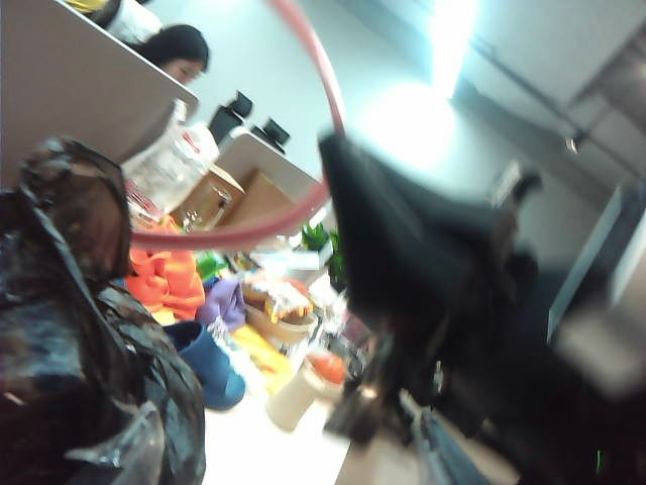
- Can you tell me which is farther away, point 271,396 or point 467,142?
(A) point 271,396
(B) point 467,142
- (B) point 467,142
- i need the depth for point 620,90
(A) 8.39 m
(B) 5.50 m
(C) 2.36 m
(D) 3.60 m
- (D) 3.60 m
- Find the depth of point 490,121.
(A) 4.97 m
(B) 9.64 m
(C) 2.57 m
(D) 18.67 m
- (A) 4.97 m
- Is the separation between point 259,455 and the camera under 0.49 m?
(A) Yes
(B) No
- (B) No
- what depth is point 492,243 at
(A) 0.18 m
(B) 0.32 m
(C) 0.10 m
- (A) 0.18 m
- How far is point 211,16 from where the picture was taken?
(A) 1.37 m
(B) 5.36 m
(C) 2.71 m
- (B) 5.36 m
- I want to know how far point 271,396 is from point 492,243.
(A) 1.92 m
(B) 1.20 m
(C) 0.75 m
(D) 3.06 m
- (C) 0.75 m
- What's the as-the-crow-flies distance from point 620,90 to point 490,121?
(A) 0.29 m
(B) 1.48 m
(C) 0.50 m
(D) 0.86 m
- (B) 1.48 m
